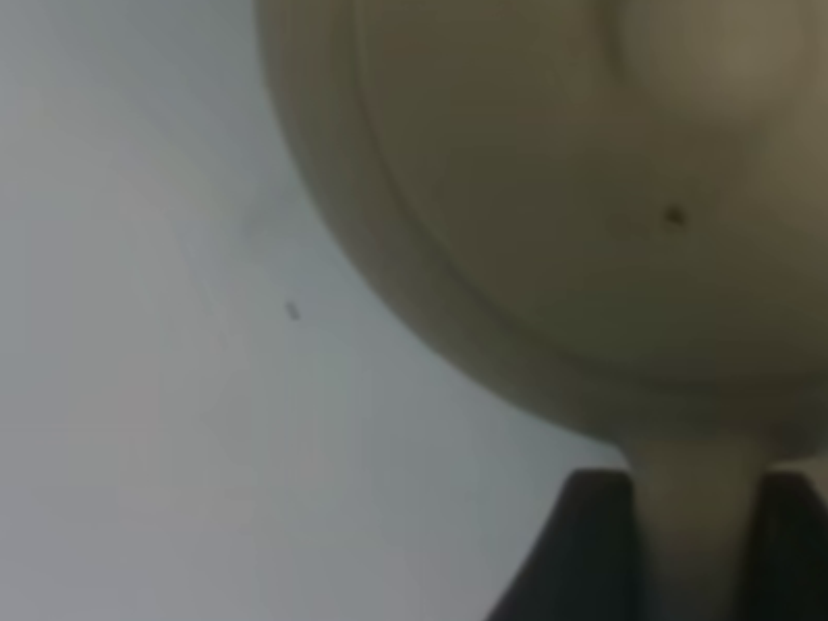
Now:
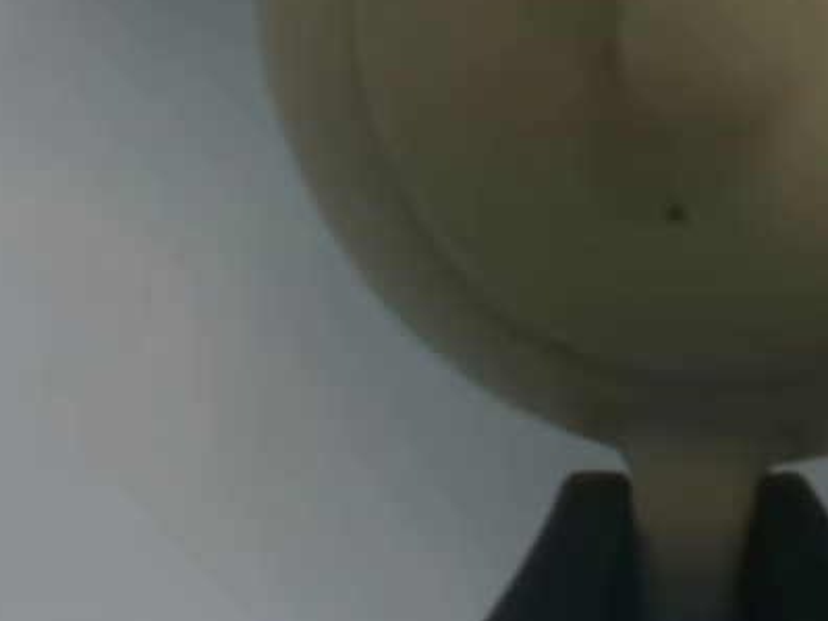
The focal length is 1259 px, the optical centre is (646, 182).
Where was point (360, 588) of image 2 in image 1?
out of view
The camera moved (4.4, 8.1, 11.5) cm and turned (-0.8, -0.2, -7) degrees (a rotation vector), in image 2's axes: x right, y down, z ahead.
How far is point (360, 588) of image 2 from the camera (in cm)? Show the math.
Same point in image 1: out of view, so can't triangulate
Depth ≈ 23.8 cm
